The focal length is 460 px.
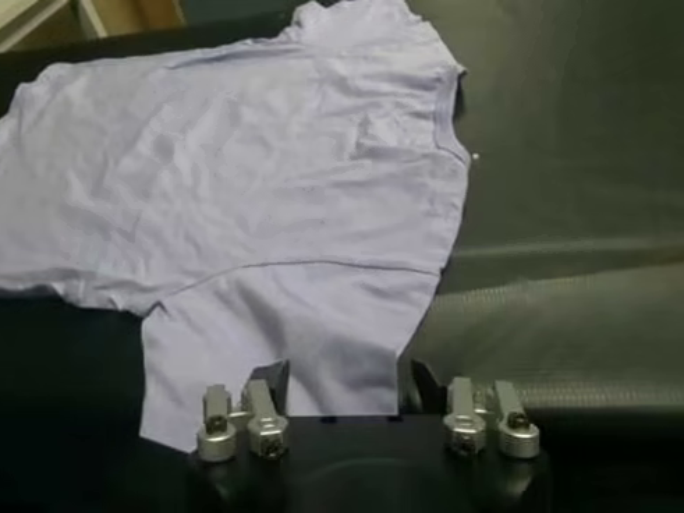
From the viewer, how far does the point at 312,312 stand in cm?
28.8

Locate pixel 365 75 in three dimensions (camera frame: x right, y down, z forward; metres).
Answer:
(0.024, -0.189, 0.485)

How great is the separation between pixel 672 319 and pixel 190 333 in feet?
0.925

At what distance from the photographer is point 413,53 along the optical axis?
1.643 feet

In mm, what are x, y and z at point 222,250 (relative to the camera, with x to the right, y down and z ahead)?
(-90, -5, 341)

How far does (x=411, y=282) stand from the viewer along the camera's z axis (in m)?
0.296

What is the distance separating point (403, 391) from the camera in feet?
0.819

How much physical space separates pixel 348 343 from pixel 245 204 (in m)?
0.164

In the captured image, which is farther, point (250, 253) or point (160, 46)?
point (160, 46)

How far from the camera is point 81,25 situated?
4.054 feet

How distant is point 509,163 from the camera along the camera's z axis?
0.359 m

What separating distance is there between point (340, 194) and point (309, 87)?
18.3cm

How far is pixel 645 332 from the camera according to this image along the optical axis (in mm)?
250

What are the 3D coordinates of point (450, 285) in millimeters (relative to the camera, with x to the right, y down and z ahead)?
(68, 18, 292)

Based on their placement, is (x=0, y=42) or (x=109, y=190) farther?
(x=0, y=42)

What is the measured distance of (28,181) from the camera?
0.452 m

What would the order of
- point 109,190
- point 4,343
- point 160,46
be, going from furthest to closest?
1. point 160,46
2. point 109,190
3. point 4,343

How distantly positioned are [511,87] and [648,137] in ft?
0.414

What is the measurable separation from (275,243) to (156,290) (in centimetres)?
9.0

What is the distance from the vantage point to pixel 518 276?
0.943 feet

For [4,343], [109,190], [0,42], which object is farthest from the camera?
[0,42]

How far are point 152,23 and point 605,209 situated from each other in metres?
2.529

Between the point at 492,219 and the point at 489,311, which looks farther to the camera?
the point at 492,219
